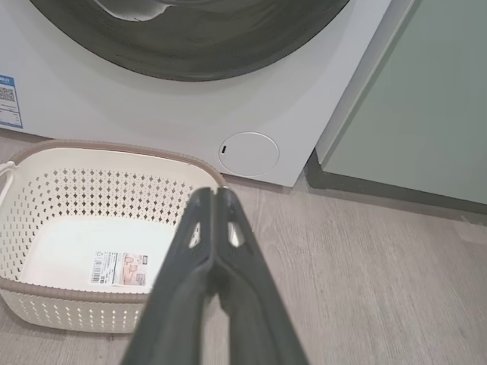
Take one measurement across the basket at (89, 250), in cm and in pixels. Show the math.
Real size: about 25.2 cm
Opposite edges: (78, 329), (106, 143)
Size in the image = sqrt((106 - 78)^2 + (329 - 143)^2) = 188 px
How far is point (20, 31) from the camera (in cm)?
55.9
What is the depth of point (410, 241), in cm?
76.8
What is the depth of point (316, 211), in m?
0.76
